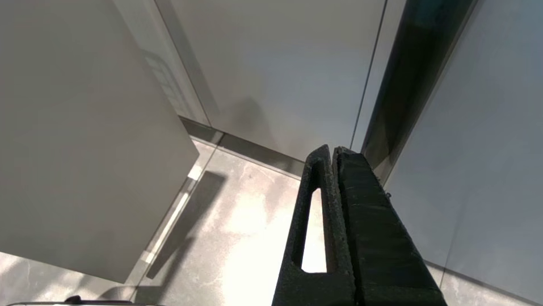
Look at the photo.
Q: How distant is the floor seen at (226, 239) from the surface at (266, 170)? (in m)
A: 0.191 metres
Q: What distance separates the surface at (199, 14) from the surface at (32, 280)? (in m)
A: 0.700 metres
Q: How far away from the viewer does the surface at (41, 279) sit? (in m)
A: 0.825 metres
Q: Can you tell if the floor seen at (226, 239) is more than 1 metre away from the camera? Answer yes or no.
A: no
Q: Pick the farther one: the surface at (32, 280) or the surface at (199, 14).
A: the surface at (32, 280)
